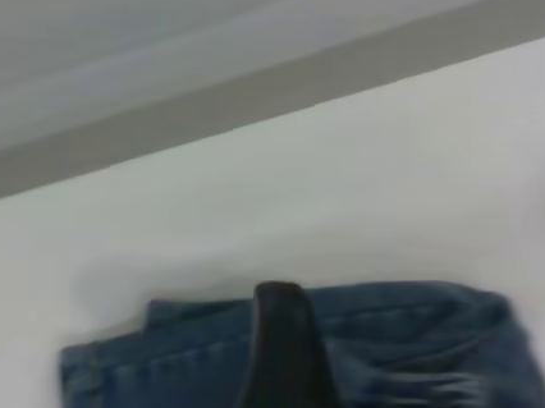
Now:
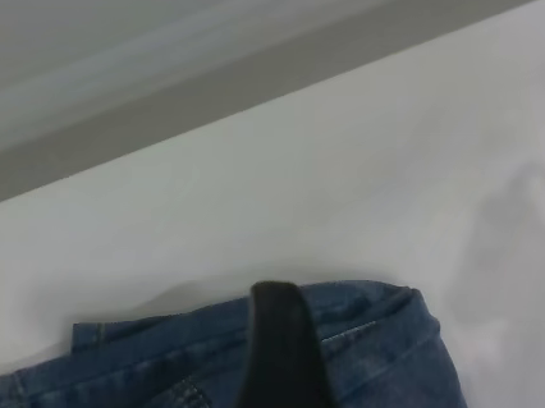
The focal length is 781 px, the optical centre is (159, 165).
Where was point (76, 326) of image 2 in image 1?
[152, 302]
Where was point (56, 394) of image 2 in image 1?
[130, 368]
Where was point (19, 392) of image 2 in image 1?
[93, 362]
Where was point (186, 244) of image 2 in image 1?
[265, 230]
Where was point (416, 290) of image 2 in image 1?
[506, 297]
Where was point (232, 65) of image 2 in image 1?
[321, 53]
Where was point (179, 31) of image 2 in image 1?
[272, 15]
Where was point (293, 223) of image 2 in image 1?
[376, 216]
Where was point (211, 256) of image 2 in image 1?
[290, 244]
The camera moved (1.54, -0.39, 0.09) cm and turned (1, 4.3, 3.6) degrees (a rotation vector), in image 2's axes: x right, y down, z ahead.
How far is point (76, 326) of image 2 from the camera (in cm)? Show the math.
Same point in image 1: (152, 302)
Lens distortion: small
Corrected for the turn = (152, 302) rotated by (-1, -4.3, -3.6) degrees = (102, 319)
Disparity in x = 102 − 76 = 26 px
Pixels from centre = 102 − 159 = -57 px
Depth = (focal length × move right − pixels from centre × move ahead) / disparity = (781 × 1.54 − (-57) × 0.09) / 26 = (1202.74 − (-5.13)) / 26 = 1207.87 / 26 = 46.5 cm
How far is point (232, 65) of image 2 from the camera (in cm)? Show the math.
Same point in image 1: (321, 53)
Lens distortion: small
Corrected for the turn = (321, 53) rotated by (-1, -4.3, -3.6) degrees = (254, 60)
Disparity in x = 254 − 232 = 22 px
Pixels from centre = 254 − 159 = 95 px
Depth = (focal length × move right − pixels from centre × move ahead) / disparity = (781 × 1.54 − 95 × 0.09) / 22 = (1202.74 − 8.55) / 22 = 1194.19 / 22 = 54.3 cm
